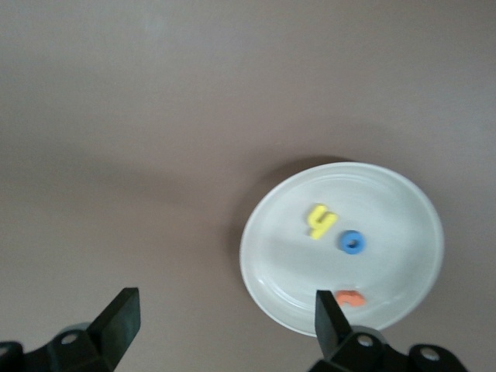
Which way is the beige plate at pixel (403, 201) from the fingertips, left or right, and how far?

162 mm to the right

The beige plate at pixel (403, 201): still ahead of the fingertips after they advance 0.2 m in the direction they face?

No

